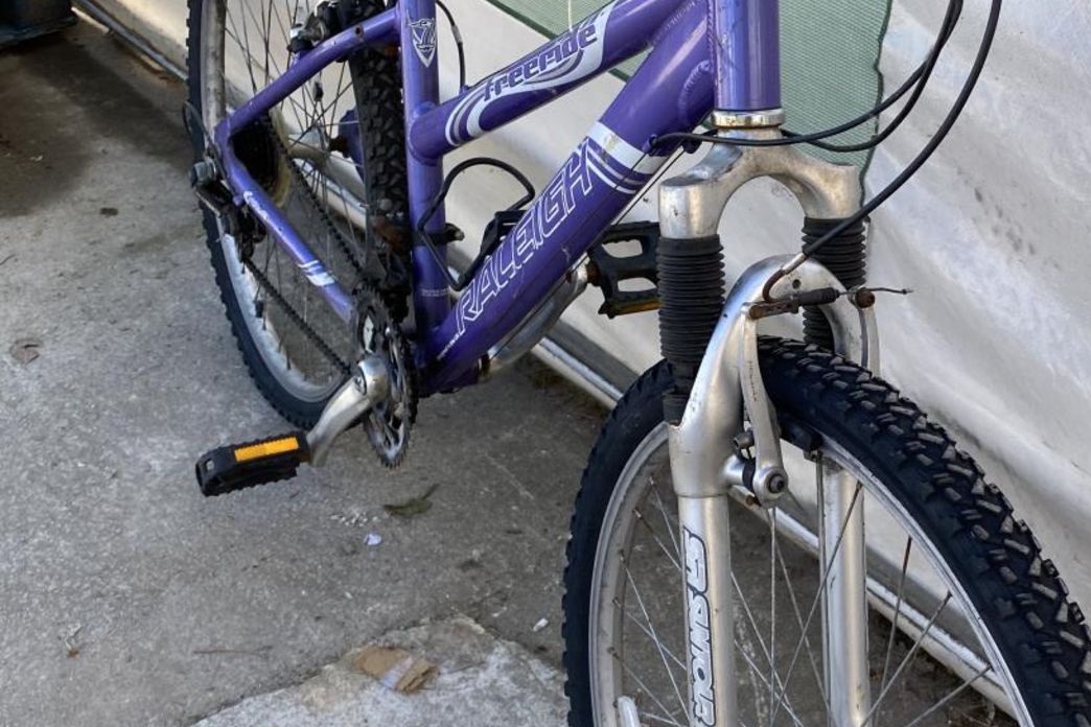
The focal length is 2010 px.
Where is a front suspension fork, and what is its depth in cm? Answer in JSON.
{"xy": [706, 493], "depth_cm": 130.7}
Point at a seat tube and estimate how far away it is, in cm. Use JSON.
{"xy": [420, 84], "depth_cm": 180.4}
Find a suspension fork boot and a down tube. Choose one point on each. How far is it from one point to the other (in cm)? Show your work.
Suspension fork boot: at (687, 308), depth ≈ 129.4 cm
Down tube: at (578, 197), depth ≈ 151.9 cm
Gap in the image plane ≈ 12.7 cm
Depth gap = 151.9 - 129.4 = 22.5 cm
Total distance = √(gap in the image plane² + depth gap²) = √(12.7² + 22.5²) = 25.8 cm
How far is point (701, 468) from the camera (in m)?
1.298
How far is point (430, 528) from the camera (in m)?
2.098
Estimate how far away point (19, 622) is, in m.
1.917
